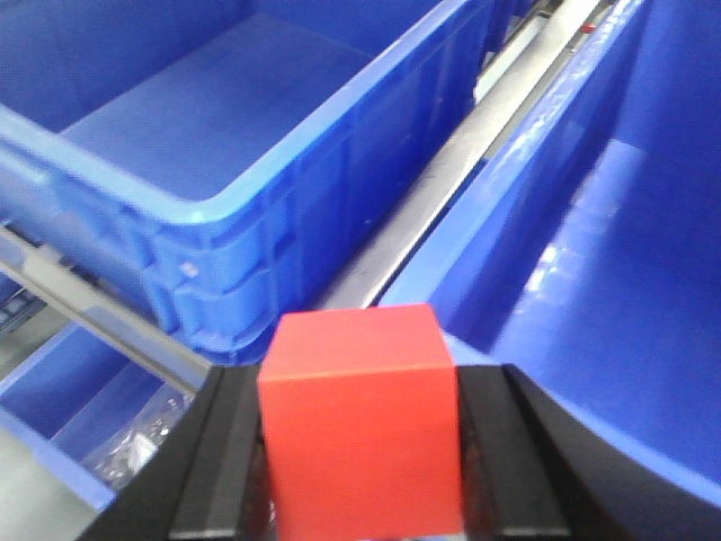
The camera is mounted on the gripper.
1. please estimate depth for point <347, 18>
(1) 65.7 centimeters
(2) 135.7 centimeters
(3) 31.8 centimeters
(1) 65.7 centimeters
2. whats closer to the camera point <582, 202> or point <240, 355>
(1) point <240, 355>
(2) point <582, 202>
(1) point <240, 355>
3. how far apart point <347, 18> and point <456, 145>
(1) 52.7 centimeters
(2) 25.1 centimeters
(2) 25.1 centimeters
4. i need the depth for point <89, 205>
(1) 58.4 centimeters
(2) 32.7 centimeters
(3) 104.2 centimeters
(2) 32.7 centimeters
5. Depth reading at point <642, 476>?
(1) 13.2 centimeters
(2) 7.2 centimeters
(2) 7.2 centimeters
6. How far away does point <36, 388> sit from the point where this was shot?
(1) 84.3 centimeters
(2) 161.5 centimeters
(1) 84.3 centimeters
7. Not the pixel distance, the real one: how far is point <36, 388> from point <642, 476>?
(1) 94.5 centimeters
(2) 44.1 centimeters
(1) 94.5 centimeters
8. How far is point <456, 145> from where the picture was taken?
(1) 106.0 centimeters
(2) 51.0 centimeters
(2) 51.0 centimeters
